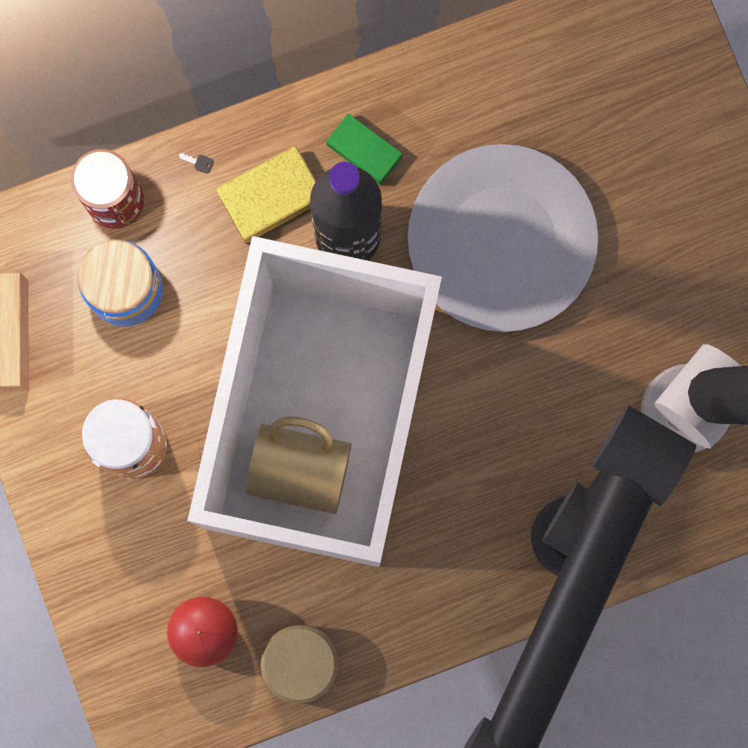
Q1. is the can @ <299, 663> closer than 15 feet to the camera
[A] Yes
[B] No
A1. [A]

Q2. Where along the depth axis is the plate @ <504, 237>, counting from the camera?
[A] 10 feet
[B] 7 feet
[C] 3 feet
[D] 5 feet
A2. [B]

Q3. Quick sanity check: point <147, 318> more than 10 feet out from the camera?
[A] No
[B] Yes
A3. [A]

